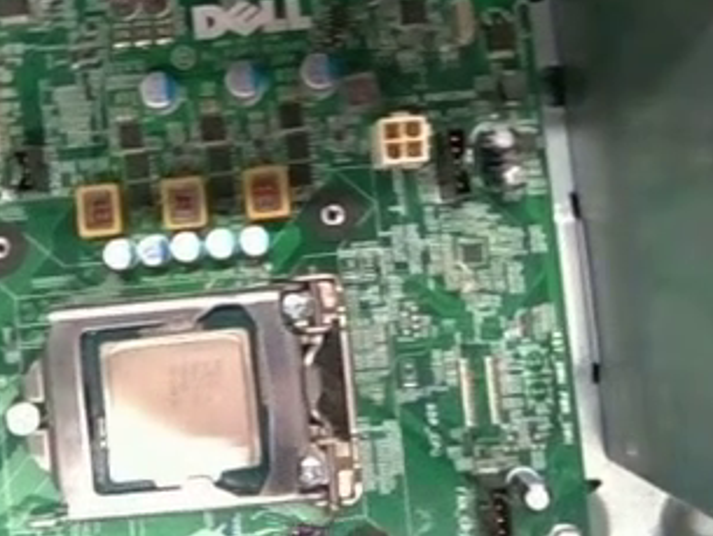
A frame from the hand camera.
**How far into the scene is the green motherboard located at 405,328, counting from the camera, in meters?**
0.213 m

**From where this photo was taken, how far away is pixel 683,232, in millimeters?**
180 mm

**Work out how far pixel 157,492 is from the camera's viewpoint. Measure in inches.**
7.9 in

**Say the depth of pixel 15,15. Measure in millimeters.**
198 mm

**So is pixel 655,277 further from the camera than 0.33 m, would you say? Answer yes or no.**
no

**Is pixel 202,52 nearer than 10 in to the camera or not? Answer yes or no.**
yes

